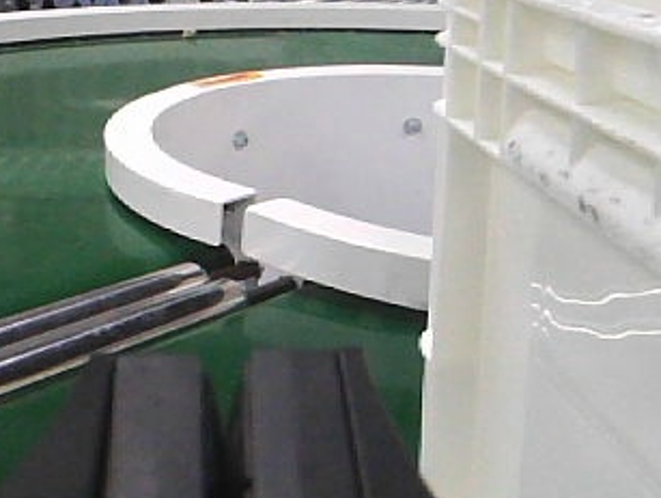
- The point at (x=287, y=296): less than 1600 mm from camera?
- yes
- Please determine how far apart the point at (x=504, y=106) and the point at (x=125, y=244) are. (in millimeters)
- 441 mm
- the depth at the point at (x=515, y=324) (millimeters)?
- 367 mm
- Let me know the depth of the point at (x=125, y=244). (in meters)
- 0.736 m
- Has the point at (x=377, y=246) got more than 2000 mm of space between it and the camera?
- no
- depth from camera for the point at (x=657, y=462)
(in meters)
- 0.287 m
